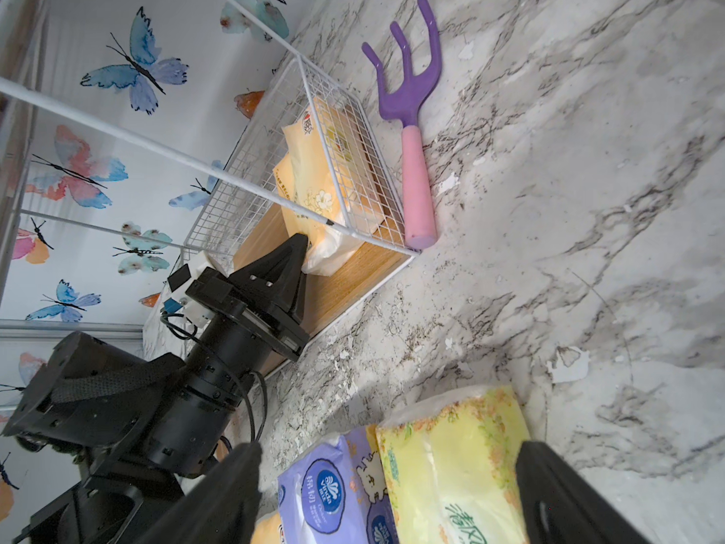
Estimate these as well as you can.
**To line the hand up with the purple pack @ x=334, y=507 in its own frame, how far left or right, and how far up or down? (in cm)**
left by 3.3 centimetres / down by 14.4 centimetres

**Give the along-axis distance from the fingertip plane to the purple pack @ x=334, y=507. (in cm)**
7.4 centimetres

